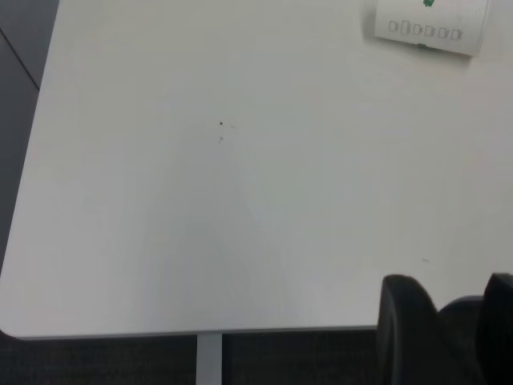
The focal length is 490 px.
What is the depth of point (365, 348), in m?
1.292
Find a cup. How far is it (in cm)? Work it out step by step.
Position in the image: (431, 23)
Edges: (374, 28), (483, 28)
Size in pixels = 483 - 374 = 109 px
Actual size ≈ 12.0 cm
Depth = focal length · actual size / size in pixels = 490 · 12.0 / 109 = 53.9 cm
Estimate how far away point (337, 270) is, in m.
0.490
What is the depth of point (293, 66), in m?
0.599
